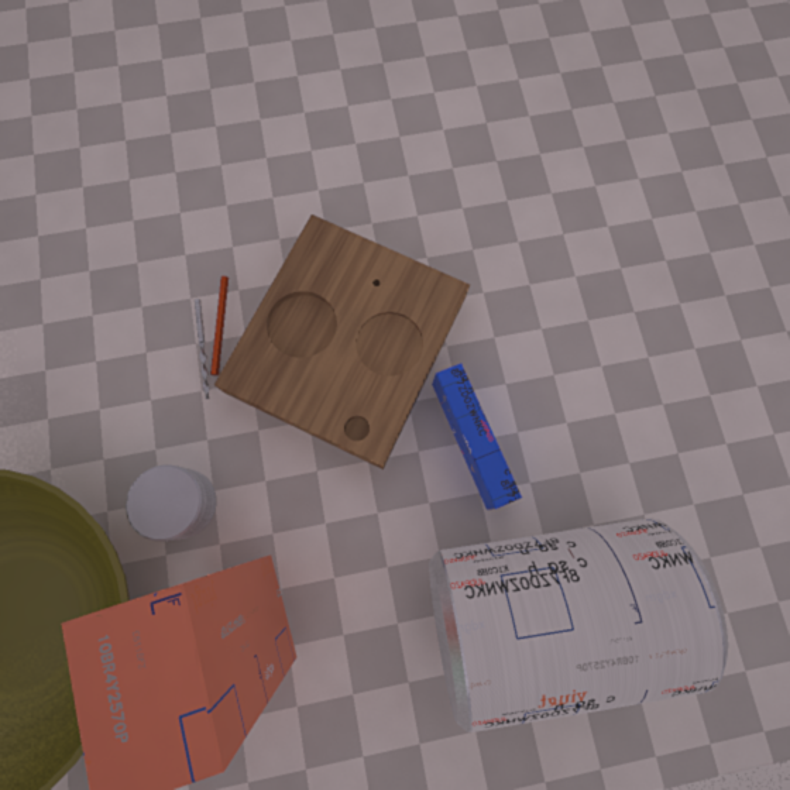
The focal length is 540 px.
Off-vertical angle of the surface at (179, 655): 90 deg
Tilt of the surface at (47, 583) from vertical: 90 deg
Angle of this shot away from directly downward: 13 deg
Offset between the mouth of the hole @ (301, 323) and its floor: 6 mm
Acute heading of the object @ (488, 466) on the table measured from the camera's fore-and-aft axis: 26 deg
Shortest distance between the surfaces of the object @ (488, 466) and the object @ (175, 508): 131 mm
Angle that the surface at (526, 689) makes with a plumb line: 65 deg
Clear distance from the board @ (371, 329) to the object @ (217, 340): 7 mm
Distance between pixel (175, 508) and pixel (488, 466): 155 mm
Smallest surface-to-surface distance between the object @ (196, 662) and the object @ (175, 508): 21 mm
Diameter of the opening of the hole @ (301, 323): 38 mm
